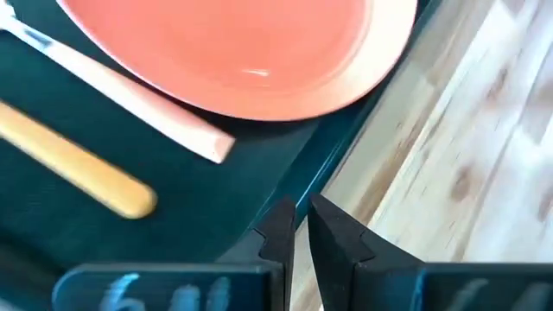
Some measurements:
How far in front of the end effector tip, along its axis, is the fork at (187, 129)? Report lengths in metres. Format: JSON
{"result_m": 0.073}
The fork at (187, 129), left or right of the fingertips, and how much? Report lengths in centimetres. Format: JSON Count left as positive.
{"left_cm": 6.7}
